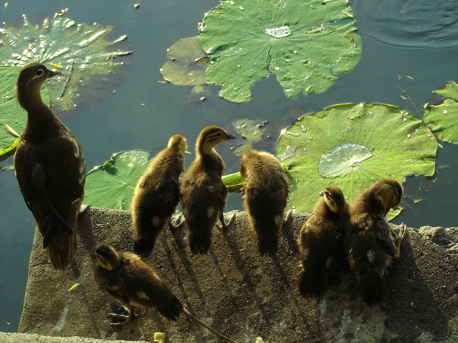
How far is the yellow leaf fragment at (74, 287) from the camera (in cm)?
407.8
